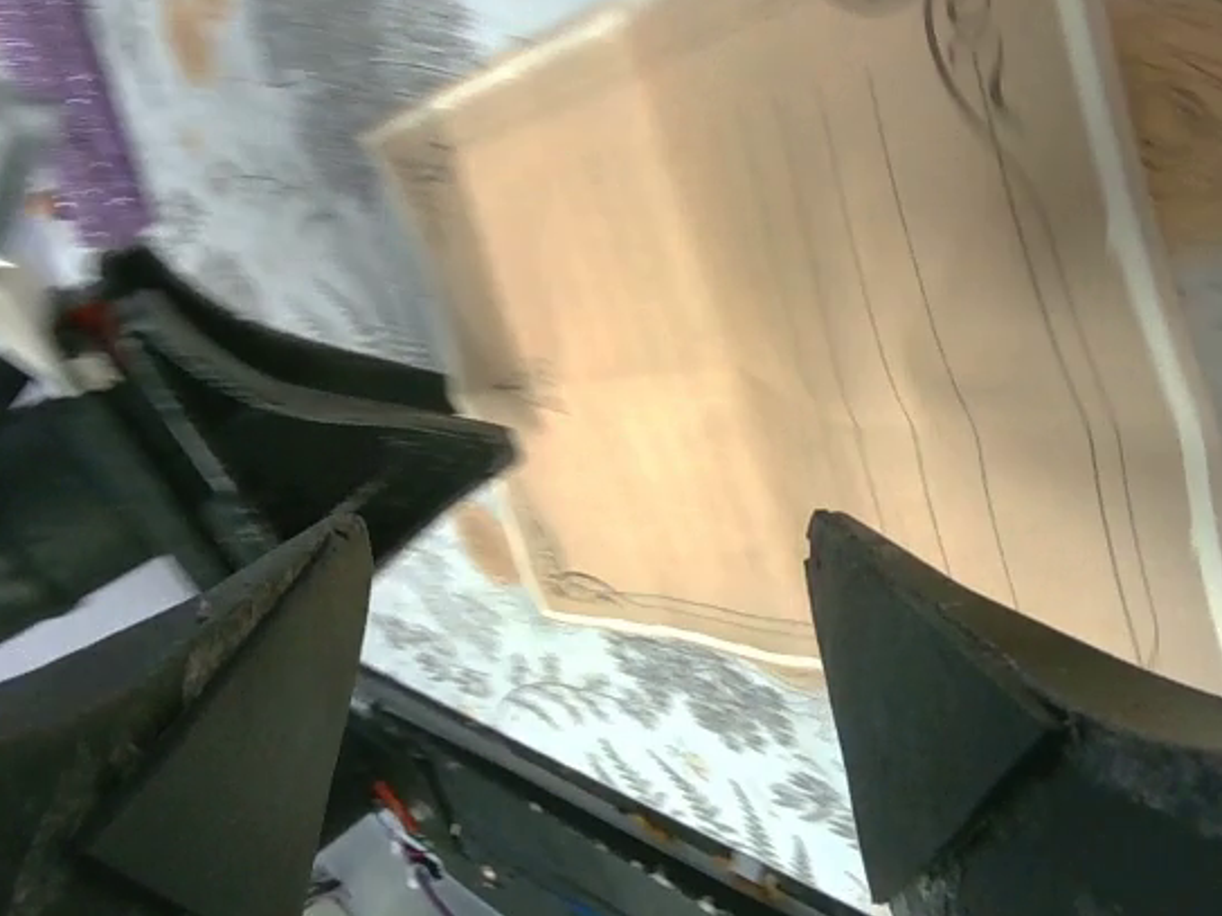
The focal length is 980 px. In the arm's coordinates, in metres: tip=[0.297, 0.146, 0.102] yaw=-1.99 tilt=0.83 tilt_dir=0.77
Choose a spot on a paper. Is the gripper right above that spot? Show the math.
Paper: at (777, 201)
Where the gripper would land: (916, 320)
Error right in the image ~ -0.038 m
Error up in the image ~ 0.016 m
Image right, in the arm's axes = (cos(yaw), sin(yaw)) = (cos(-1.99), sin(-1.99)) = (-0.407, -0.913)
Image up, in the arm's axes = (-sin(yaw), cos(yaw)) = (0.913, -0.407)
Move = error right * image right + error up * image up = -0.038 * (-0.407, -0.913) + 0.016 * (0.913, -0.407) = (0.030, 0.028) m
Target = tip + move = (0.297, 0.146) + (0.030, 0.028) = (0.327, 0.174) m
Length of the move = sqrt(0.030**2 + 0.028**2) = 0.041 m
Lined up (within 0.02 m)? 0.041 >= 0.02, so no
